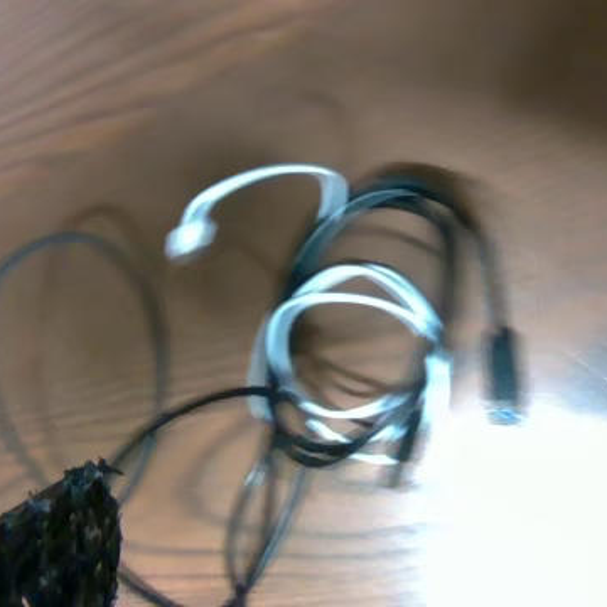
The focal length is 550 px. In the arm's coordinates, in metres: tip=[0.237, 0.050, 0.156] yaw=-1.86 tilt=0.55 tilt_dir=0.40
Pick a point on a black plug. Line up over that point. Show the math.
Black plug: pixel (504, 390)
Going straight down, the gripper lands at: (501, 371)
Offset right in the image ≈ 0.001 m
Offset up in the image ≈ -0.008 m
Image right, in the arm's axes = (cos(yaw), sin(yaw)) = (cos(-1.86), sin(-1.86)) = (-0.285, -0.958)
Image up, in the arm's axes = (-sin(yaw), cos(yaw)) = (0.958, -0.285)
Move = offset right × image right + offset up × image up = 0.001 × (-0.285, -0.958) + (-0.008) × (0.958, -0.285) = (-0.008, 0.001) m
New position = tip + move = (0.237, 0.050) + (-0.008, 0.001) = (0.229, 0.051) m
Length of the move = √((-0.008)² + 0.001²) = 0.008 m
Lined up to begin with (within 0.02 m)? 0.008 < 0.02, so yes
